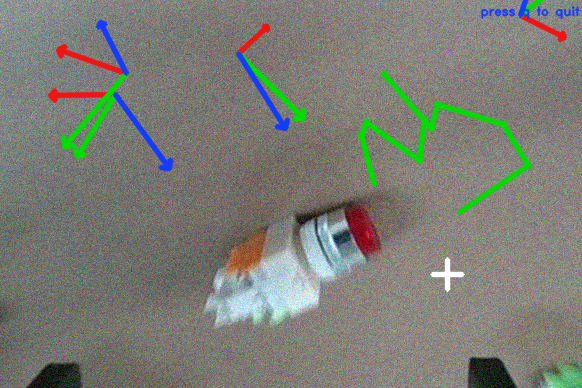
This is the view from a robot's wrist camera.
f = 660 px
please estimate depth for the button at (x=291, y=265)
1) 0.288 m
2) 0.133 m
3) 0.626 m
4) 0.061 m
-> 1
